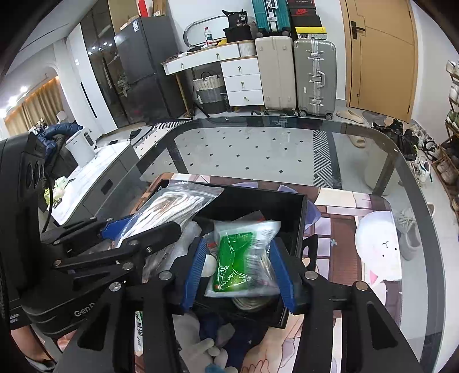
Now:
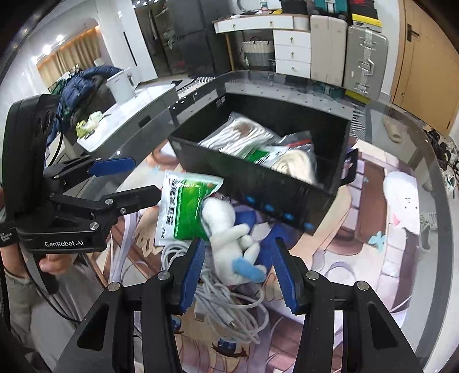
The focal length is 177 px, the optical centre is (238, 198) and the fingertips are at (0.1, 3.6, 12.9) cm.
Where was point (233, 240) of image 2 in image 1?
[201, 352]
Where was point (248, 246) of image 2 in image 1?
[216, 354]
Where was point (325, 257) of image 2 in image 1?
[295, 344]
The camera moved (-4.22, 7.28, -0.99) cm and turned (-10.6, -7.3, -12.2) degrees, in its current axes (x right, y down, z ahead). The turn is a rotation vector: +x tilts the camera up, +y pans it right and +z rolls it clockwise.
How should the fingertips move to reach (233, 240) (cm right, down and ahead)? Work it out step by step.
Match in image 1: (201, 352)
Lens distortion: too large to triangulate
Depth by eye ≈ 14.5 cm
Right of the camera = (x - centre x) * depth / focal length = (233 - 238) * 14.5 / 177 = -0.4 cm
Down from the camera = (y - centre y) * depth / focal length = (240 - 198) * 14.5 / 177 = 3.4 cm
Offset = (right, down, depth) - fingertips = (-0.4, 3.4, 14.5) - (0.1, 3.6, 12.9) = (-0.5, -0.2, 1.6) cm
If I closed now, would that point be between the fingertips? no
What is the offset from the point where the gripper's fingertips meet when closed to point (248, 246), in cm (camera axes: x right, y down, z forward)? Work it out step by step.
Match in image 1: (216, 354)
Lens distortion: too large to triangulate
Depth by eye ≈ 14.8 cm
Right of the camera = (x - centre x) * depth / focal length = (248 - 238) * 14.8 / 177 = 0.8 cm
Down from the camera = (y - centre y) * depth / focal length = (246 - 198) * 14.8 / 177 = 4.0 cm
Offset = (right, down, depth) - fingertips = (0.8, 4.0, 14.8) - (0.1, 3.6, 12.9) = (0.7, 0.4, 1.9) cm
If I closed now, would that point be between the fingertips? no
